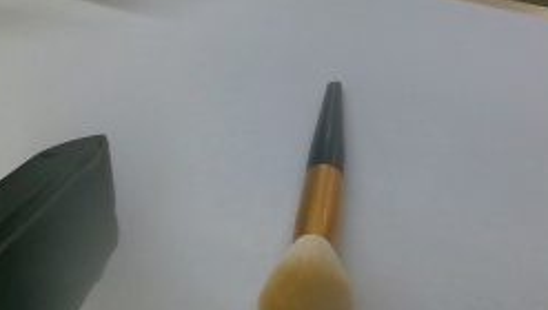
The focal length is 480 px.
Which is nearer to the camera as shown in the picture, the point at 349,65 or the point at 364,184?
the point at 364,184

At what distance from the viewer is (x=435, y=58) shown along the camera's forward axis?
1.079 feet

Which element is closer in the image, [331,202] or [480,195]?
[331,202]

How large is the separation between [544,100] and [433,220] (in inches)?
5.54

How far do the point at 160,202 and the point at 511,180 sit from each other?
0.531 ft

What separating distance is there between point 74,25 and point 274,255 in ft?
0.88

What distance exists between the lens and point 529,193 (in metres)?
0.22

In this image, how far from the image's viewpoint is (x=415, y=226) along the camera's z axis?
20.1cm

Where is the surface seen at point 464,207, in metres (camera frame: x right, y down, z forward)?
(0.084, 0.023, 0.210)

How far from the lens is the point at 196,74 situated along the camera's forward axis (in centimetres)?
30.5

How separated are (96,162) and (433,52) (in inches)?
11.94

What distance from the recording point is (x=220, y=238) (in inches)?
7.70

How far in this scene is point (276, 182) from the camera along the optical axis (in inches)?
8.75

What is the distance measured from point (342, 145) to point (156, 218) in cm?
9.0

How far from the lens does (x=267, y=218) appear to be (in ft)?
0.67

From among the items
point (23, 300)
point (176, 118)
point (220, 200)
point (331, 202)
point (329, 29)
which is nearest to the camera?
point (23, 300)

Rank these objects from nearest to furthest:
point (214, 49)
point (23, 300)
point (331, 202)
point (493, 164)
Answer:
point (23, 300), point (331, 202), point (493, 164), point (214, 49)

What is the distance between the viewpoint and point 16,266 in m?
0.06

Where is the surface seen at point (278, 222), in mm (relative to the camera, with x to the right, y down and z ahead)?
(2, 28, 203)

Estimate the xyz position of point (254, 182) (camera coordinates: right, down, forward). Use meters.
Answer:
(-0.009, 0.012, 0.222)

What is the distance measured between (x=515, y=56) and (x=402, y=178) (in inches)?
6.95

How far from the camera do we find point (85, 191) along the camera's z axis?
79 mm

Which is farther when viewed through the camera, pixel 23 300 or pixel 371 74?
pixel 371 74
